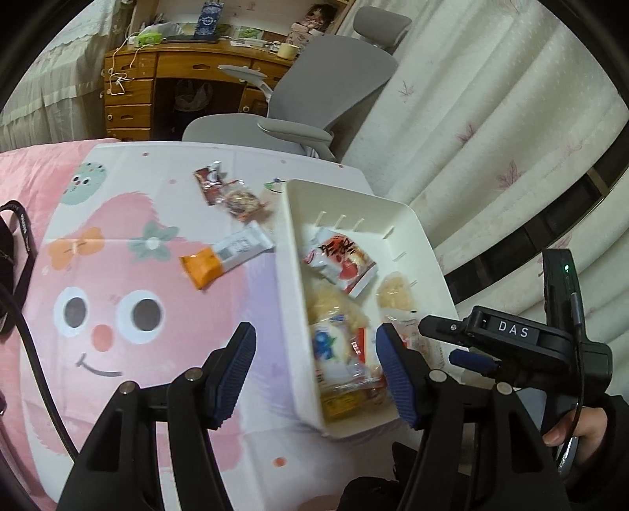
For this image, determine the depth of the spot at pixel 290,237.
26.7 cm, roughly.
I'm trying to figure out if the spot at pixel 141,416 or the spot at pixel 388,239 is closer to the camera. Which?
Pretty sure it's the spot at pixel 141,416.
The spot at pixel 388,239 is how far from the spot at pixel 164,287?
Estimated: 39.8 cm.
